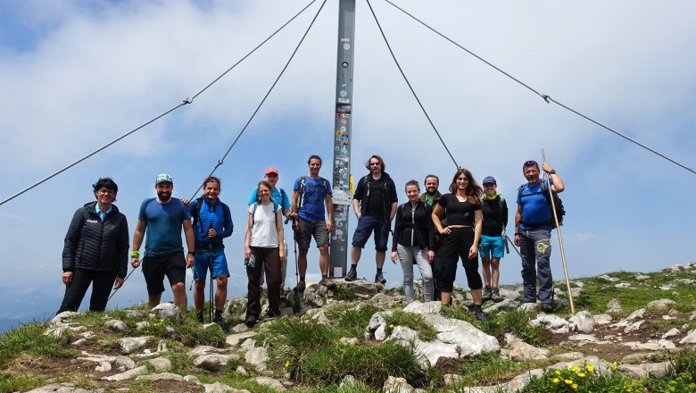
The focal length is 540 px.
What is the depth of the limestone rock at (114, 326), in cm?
801.6
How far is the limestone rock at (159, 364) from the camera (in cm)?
648.8
